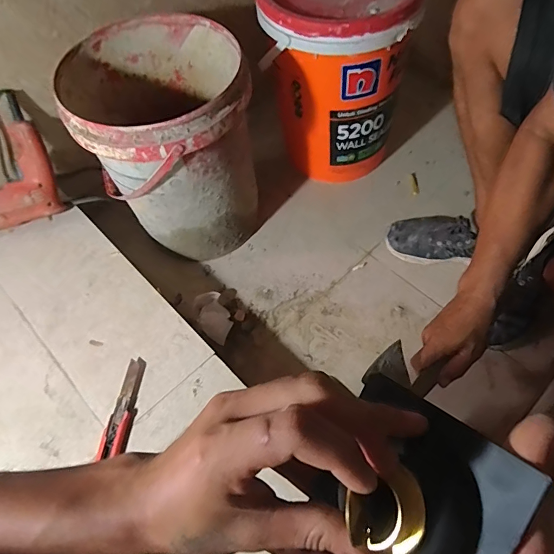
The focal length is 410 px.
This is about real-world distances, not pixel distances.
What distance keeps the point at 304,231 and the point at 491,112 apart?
1.483ft

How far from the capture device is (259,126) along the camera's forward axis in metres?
1.08

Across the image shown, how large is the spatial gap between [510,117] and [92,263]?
76.2 cm

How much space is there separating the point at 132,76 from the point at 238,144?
27.2cm

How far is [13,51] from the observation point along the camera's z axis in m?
0.79

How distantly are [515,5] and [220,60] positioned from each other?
519 millimetres

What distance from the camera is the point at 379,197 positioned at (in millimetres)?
966

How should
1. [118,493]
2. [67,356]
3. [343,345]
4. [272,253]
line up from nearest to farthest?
[118,493] → [67,356] → [343,345] → [272,253]

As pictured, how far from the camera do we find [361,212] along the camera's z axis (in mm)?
956

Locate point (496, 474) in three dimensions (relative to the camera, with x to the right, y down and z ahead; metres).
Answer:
(0.098, 0.088, 0.172)

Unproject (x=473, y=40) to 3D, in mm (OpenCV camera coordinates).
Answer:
(292, -348, 604)

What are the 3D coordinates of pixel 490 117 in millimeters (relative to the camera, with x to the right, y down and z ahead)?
(336, -248, 631)

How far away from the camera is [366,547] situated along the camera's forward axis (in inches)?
6.68

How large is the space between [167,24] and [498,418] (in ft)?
3.09

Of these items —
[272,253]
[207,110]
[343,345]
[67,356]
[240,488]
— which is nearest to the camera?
[240,488]

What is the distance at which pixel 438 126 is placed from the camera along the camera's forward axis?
1116mm

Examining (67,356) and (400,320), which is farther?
(400,320)

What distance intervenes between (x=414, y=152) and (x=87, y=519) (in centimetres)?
105.8

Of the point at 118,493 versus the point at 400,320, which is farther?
the point at 400,320

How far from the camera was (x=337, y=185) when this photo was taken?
100.1 centimetres

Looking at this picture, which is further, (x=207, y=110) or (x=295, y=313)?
(x=295, y=313)

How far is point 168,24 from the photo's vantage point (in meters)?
0.80

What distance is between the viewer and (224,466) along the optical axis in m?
0.16
